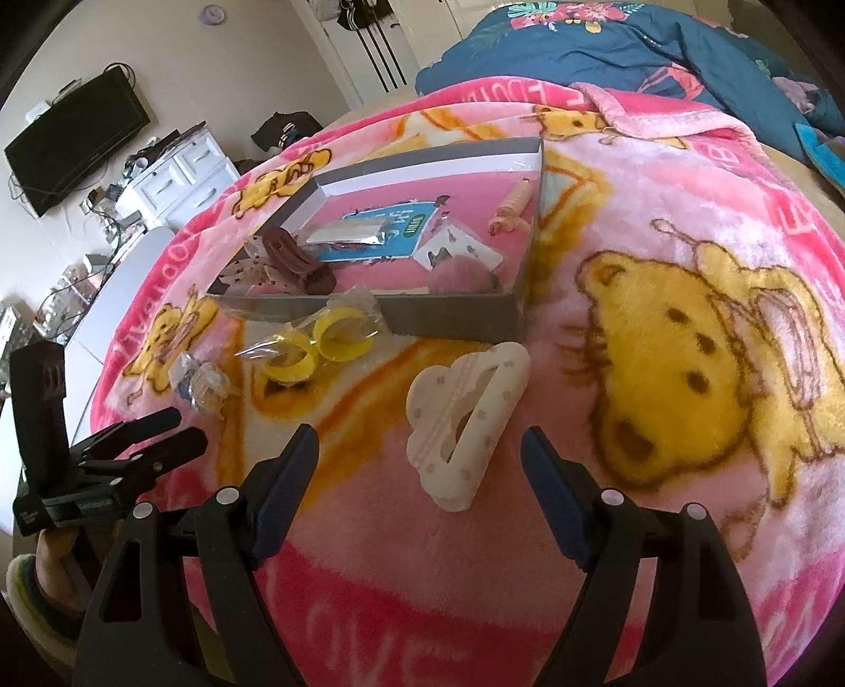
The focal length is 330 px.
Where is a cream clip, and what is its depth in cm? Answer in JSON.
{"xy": [476, 395], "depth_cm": 13.4}
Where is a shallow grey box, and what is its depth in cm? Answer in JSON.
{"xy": [491, 318], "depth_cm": 16.3}
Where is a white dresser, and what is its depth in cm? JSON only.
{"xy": [189, 177], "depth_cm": 106.7}
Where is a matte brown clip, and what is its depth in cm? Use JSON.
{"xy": [297, 268], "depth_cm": 26.2}
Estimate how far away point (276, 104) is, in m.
1.825
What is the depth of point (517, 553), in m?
0.107
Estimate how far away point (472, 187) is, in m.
0.293
